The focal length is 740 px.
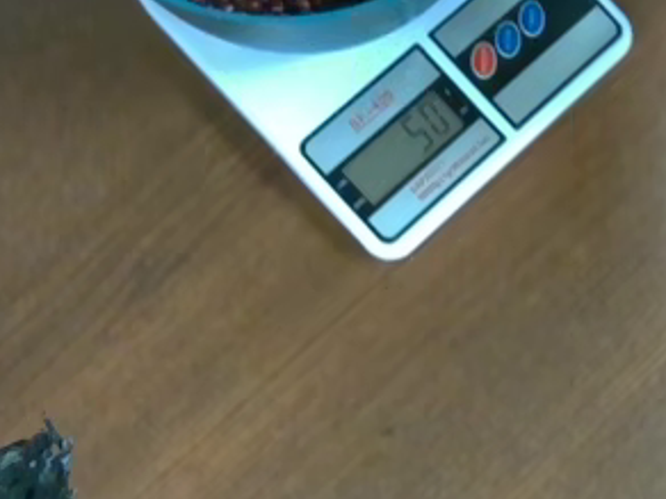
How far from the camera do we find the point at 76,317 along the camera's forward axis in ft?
1.072

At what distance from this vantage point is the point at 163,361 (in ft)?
1.048

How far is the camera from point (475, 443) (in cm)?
29.9

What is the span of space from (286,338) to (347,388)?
0.033m

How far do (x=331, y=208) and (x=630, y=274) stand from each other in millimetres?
130

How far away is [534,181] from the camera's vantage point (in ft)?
1.039

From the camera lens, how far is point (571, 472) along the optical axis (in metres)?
0.293

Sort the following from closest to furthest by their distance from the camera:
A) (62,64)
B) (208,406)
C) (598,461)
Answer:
(598,461)
(208,406)
(62,64)

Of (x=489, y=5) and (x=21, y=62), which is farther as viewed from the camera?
(x=21, y=62)

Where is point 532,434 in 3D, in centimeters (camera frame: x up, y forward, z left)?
(-7.6, 29.7, -8.2)

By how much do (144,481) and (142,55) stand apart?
0.185 metres

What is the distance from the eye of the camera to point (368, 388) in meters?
0.308

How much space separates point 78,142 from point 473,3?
18.4 cm

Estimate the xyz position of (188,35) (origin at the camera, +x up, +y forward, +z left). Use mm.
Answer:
(91, 322, 60)

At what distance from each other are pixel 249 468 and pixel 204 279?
0.263 feet

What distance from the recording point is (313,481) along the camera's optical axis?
0.304 m

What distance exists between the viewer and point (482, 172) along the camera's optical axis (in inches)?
12.02

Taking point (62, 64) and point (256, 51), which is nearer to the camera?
point (256, 51)

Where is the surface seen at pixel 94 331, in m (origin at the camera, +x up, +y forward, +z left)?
(-0.034, 0.325, 0.098)

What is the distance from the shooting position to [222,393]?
0.314 meters

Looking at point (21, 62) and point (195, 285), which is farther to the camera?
point (21, 62)

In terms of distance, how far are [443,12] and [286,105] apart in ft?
0.258

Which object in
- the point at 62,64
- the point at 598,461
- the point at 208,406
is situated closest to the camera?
the point at 598,461
